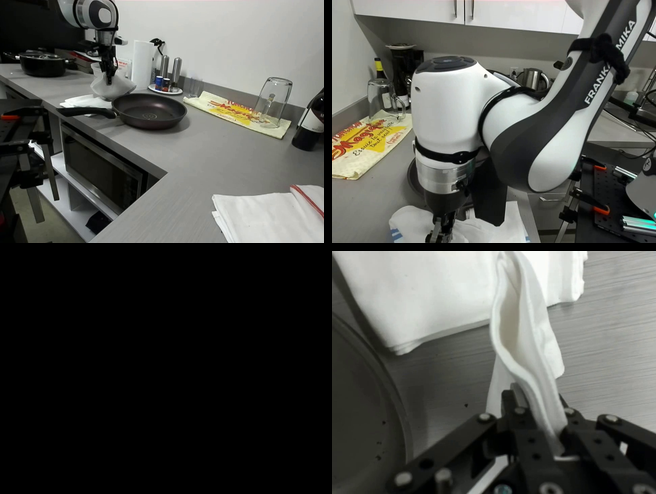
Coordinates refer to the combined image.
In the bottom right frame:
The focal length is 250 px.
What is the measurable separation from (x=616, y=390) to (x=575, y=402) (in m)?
0.043

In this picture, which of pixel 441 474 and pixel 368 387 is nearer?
pixel 441 474

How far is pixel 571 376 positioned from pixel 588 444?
6.57 inches

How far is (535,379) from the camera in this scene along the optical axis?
0.451ft

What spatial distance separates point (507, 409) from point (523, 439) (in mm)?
41

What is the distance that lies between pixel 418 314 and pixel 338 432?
0.176 m

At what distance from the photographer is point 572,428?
0.371ft

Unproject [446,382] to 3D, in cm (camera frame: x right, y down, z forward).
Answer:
(-5.0, 1.1, 25.7)

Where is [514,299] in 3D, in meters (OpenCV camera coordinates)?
(0.013, -0.046, 0.158)

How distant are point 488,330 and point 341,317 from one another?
0.463 ft

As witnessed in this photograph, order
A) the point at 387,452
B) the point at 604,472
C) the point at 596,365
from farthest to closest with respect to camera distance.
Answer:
1. the point at 387,452
2. the point at 596,365
3. the point at 604,472

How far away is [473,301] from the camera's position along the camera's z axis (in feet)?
0.714

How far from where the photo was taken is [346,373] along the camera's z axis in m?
0.249

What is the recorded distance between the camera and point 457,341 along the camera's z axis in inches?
9.44

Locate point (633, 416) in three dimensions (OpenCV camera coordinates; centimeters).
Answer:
(15.2, 4.8, 27.8)

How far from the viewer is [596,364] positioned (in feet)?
0.828

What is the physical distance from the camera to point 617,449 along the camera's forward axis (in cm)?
9.6

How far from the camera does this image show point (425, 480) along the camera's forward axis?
0.272 ft

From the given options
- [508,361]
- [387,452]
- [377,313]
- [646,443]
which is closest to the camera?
[646,443]

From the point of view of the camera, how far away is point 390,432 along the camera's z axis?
278mm

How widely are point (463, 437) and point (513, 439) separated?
0.021 meters

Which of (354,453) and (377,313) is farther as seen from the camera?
(354,453)

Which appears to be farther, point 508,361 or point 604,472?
point 508,361
